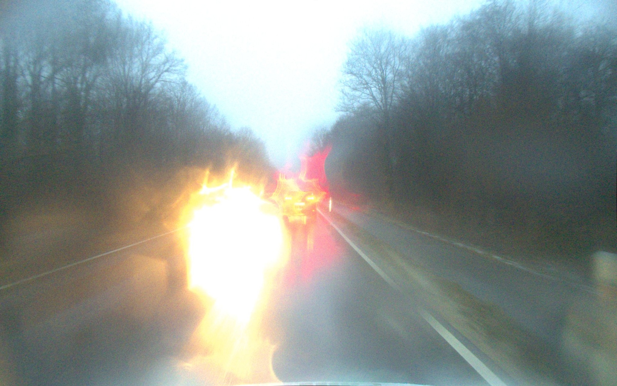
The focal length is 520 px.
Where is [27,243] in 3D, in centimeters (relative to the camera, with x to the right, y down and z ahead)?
(-1060, 190, 1920)

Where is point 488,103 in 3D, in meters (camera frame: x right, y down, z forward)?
(9.22, -4.34, 27.29)

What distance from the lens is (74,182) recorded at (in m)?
34.7

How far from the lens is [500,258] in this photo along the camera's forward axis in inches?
527

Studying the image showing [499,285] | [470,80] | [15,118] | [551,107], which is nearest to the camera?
[499,285]

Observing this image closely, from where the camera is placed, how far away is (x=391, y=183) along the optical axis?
4838cm

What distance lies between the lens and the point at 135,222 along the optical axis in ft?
103

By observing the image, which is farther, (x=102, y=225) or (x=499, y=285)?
(x=102, y=225)

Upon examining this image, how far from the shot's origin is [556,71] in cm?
1945

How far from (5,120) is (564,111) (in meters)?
25.3

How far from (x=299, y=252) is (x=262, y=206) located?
13.8ft

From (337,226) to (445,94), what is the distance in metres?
10.7

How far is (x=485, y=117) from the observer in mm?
26883

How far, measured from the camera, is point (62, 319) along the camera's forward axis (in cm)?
631

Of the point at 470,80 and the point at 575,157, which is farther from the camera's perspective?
the point at 470,80

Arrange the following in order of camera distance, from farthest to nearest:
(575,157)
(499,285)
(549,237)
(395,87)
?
(395,87) → (549,237) → (575,157) → (499,285)

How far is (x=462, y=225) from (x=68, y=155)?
20.3 m

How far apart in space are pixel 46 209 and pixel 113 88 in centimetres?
885

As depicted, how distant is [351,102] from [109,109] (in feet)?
96.4

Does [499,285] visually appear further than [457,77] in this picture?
No

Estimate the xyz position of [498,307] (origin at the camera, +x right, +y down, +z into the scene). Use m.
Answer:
(2.66, 1.60, 7.45)

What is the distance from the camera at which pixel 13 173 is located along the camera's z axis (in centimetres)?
1791

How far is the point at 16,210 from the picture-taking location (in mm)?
18051
